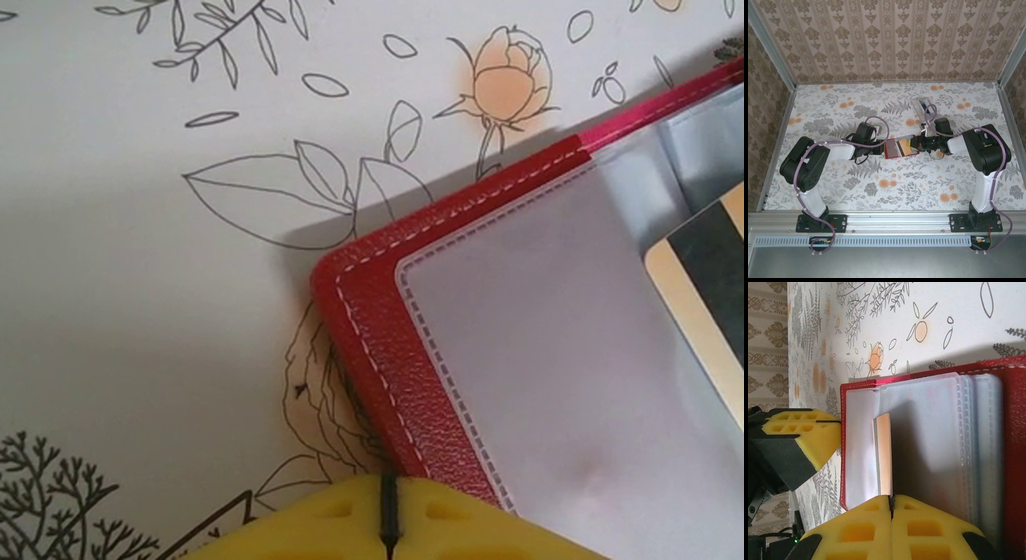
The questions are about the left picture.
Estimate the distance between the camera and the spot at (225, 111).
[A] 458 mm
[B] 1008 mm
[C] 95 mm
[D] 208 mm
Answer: [C]
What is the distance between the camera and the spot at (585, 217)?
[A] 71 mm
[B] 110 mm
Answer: [B]
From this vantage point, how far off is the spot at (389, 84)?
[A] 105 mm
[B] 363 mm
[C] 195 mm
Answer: [A]
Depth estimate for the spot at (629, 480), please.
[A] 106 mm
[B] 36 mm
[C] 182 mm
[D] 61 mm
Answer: [A]
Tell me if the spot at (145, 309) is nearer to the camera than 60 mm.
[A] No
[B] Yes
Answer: [A]
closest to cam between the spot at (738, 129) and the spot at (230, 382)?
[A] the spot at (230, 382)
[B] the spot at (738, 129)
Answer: [A]
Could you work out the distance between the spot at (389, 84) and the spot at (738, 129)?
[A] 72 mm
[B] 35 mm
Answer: [A]
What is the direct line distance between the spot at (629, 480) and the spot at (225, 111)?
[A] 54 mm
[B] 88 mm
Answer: [B]
